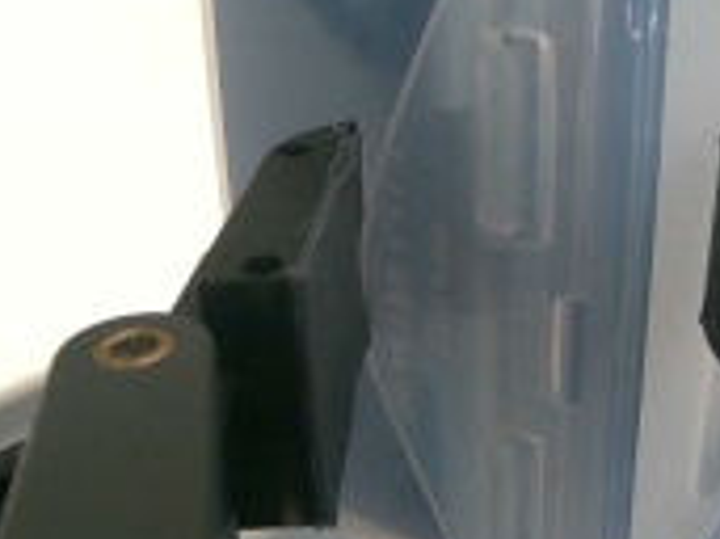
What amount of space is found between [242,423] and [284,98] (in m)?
0.09

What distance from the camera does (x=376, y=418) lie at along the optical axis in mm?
173

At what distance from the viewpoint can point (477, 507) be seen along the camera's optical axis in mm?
164

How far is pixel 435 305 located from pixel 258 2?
2.44 inches

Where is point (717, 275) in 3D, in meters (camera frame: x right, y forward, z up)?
(0.049, 0.121, -0.001)

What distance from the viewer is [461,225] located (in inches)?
5.56

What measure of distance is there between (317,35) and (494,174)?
0.146 feet

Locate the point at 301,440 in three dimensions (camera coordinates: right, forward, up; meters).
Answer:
(-0.005, 0.088, -0.016)

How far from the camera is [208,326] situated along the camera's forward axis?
86mm

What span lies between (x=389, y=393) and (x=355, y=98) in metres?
0.05

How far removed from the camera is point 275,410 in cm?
8.7

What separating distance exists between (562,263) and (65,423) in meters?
0.07

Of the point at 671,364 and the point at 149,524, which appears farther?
the point at 671,364

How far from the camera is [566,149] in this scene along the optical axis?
0.387 feet

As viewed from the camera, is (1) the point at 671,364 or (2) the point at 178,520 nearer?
(2) the point at 178,520

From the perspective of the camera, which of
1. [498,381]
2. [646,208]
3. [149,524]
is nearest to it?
[149,524]

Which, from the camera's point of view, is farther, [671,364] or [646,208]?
[671,364]

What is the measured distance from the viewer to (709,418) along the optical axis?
17.6 centimetres

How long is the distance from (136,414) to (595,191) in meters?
0.07

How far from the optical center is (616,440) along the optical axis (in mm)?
139

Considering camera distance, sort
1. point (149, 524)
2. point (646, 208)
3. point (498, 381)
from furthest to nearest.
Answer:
point (498, 381), point (646, 208), point (149, 524)

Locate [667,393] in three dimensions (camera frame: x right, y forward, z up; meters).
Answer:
(0.056, 0.162, -0.023)

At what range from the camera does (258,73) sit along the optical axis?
0.553 feet
